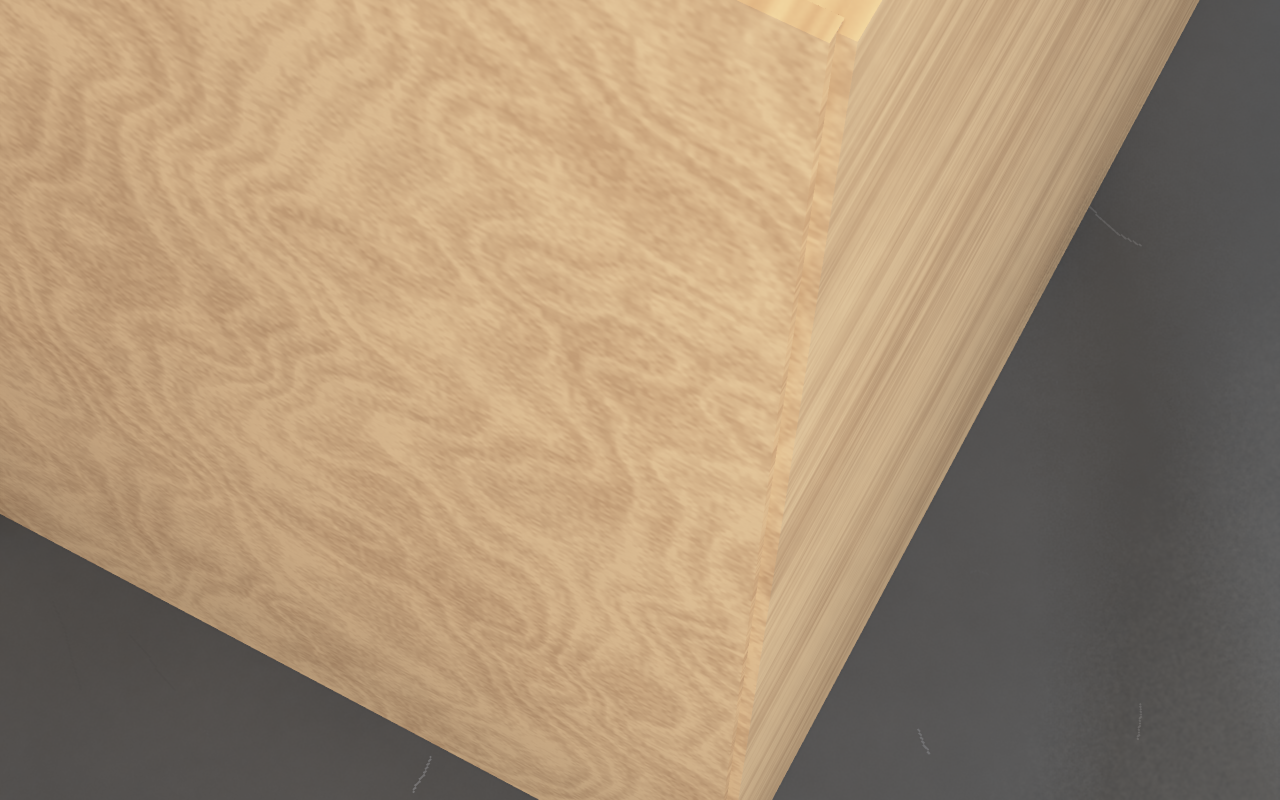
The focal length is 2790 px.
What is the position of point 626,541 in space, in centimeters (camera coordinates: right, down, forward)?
(-0.3, 3.3, 65.5)

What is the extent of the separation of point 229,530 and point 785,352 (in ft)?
1.106

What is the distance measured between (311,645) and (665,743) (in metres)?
0.155

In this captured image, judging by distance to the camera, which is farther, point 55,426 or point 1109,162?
point 1109,162

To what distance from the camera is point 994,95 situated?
60.3cm

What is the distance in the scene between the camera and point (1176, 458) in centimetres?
96.1

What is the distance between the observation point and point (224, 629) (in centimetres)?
92.8

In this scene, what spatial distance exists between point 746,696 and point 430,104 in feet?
0.839

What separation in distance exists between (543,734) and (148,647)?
0.164 m

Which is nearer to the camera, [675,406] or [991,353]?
[675,406]

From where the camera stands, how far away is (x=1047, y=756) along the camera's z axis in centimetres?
91.8

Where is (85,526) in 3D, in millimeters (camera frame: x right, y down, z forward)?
(-180, 41, 904)

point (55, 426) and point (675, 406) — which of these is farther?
point (55, 426)

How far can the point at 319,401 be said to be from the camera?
68.0 cm

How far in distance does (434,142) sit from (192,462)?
0.923 feet

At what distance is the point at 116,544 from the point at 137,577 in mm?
27

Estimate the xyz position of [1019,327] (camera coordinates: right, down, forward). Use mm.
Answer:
(131, -25, 960)

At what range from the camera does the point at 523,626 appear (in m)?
0.754

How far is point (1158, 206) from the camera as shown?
3.284ft

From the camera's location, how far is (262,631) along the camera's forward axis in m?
0.904

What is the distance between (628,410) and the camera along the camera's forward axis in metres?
0.585

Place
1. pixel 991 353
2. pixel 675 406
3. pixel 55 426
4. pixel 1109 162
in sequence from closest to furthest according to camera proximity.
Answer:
pixel 675 406, pixel 55 426, pixel 991 353, pixel 1109 162

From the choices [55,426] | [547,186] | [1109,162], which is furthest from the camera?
[1109,162]
